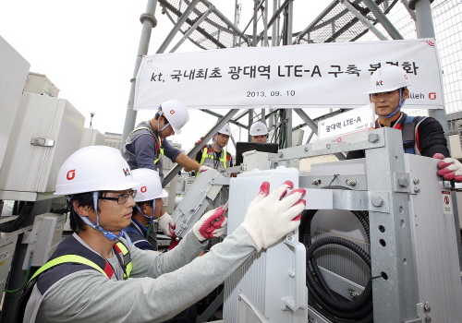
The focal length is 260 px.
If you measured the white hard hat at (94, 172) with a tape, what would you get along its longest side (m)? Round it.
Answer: It measures roughly 0.28m.
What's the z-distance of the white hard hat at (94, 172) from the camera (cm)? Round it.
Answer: Maybe 99cm.
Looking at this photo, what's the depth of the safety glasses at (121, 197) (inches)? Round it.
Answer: Maybe 40in.
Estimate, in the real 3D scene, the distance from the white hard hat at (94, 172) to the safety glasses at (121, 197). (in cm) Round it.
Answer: That's roughly 14cm.
